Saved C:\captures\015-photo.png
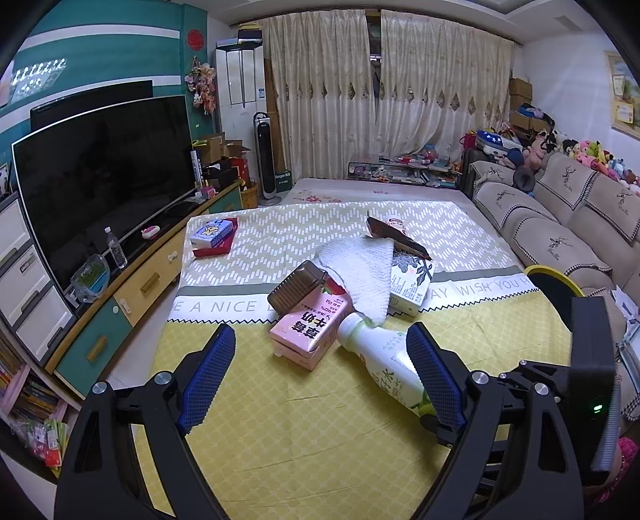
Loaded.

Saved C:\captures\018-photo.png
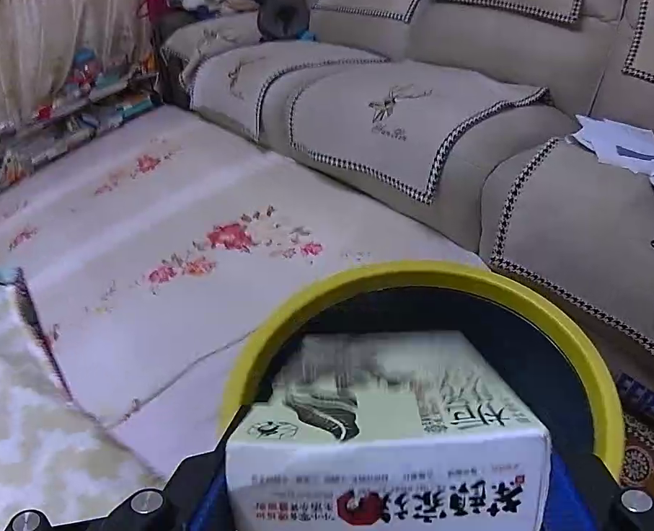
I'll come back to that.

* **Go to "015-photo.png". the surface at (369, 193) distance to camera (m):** 2.12
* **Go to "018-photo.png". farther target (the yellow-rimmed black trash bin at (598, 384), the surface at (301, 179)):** surface at (301, 179)
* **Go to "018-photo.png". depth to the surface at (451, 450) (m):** 0.08
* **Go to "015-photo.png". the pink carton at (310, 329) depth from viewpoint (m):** 0.23
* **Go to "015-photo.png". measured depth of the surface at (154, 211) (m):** 1.41
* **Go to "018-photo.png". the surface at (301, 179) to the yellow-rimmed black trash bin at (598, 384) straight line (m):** 1.21
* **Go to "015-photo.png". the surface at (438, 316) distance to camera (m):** 0.28
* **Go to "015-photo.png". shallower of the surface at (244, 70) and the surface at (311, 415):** surface at (311, 415)
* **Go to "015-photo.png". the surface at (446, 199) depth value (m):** 2.02
